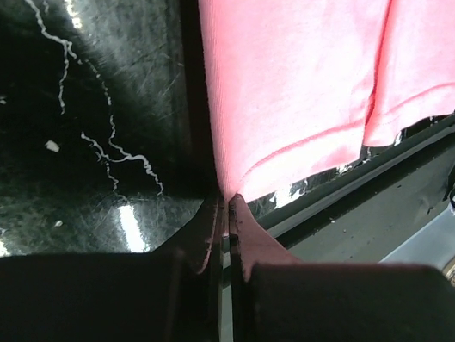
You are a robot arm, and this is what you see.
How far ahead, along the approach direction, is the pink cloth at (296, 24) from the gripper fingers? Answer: 1.5 inches.
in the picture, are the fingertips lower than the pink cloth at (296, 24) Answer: Yes.
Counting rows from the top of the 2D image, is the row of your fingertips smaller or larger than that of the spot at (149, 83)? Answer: Larger.
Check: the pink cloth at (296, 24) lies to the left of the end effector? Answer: No.
